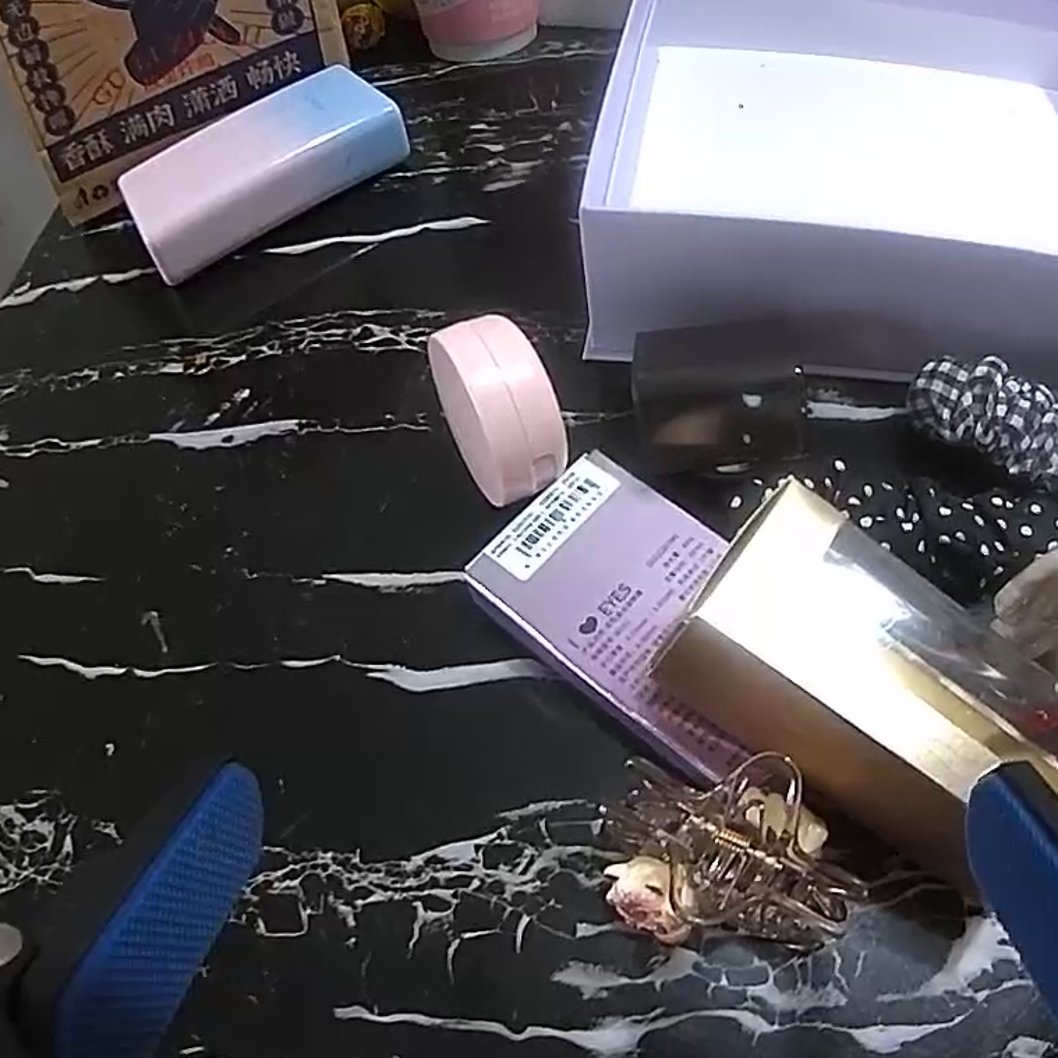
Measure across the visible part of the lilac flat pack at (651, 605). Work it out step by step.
Actual size ~ 5.3 cm
Opposite edges: (583, 689), (713, 529)
Apparent size = sqrt((713 - 583)**2 + (689 - 529)**2) = 206 px
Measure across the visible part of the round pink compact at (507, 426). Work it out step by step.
Actual size ~ 4.9 cm
Opposite edges: (467, 319), (534, 494)
Apparent size = sqrt((534 - 467)**2 + (494 - 319)**2) = 187 px
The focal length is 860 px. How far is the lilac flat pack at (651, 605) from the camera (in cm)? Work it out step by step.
Depth = focal length * actual size / apparent size = 860 * 5.3 / 206 = 22.1 cm
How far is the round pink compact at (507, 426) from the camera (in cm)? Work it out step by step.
Depth = focal length * actual size / apparent size = 860 * 4.9 / 187 = 22.5 cm
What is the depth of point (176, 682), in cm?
21.9
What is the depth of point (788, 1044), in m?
0.162
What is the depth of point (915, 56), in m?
0.365
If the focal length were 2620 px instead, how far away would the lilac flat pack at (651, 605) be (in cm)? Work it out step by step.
Depth = focal length * actual size / apparent size = 2620 * 5.3 / 206 = 67.4 cm
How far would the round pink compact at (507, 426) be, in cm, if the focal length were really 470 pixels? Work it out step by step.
Depth = focal length * actual size / apparent size = 470 * 4.9 / 187 = 12.3 cm
